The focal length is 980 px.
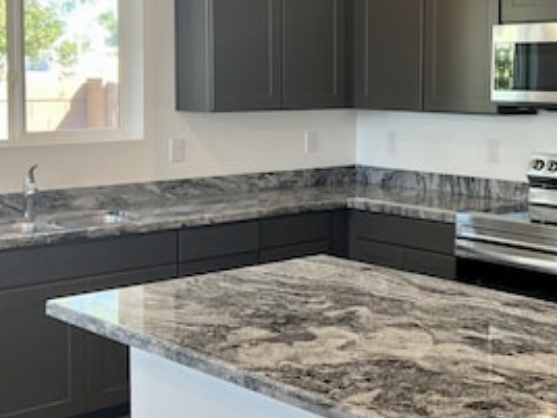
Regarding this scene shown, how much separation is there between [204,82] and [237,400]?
2.49 metres

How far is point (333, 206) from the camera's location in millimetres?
4905

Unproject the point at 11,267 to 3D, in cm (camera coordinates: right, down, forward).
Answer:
(-101, 21, 395)

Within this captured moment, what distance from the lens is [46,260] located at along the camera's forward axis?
159 inches

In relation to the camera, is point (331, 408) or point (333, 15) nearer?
point (331, 408)

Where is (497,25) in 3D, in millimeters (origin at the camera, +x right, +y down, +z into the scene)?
(1014, -847, 4424)

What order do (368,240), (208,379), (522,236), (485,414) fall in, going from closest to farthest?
(485,414)
(208,379)
(522,236)
(368,240)

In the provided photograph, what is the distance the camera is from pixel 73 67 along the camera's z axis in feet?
15.4

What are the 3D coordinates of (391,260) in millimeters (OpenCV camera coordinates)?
(551, 252, 4764)

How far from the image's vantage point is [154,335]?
7.73ft

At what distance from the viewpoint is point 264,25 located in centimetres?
487

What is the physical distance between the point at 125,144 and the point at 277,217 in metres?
0.80

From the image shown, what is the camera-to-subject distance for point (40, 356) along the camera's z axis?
13.5 feet

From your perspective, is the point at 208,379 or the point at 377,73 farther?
the point at 377,73

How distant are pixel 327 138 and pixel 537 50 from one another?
1.62m

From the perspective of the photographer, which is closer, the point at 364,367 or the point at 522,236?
the point at 364,367

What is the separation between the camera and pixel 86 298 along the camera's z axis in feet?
9.12

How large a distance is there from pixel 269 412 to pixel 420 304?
1.65ft

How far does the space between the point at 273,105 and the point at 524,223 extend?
4.95 ft

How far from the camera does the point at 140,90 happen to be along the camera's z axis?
4.84 meters

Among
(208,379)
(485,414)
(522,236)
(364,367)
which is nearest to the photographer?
(485,414)

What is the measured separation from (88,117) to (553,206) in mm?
2248

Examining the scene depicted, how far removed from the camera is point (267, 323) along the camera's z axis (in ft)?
8.08
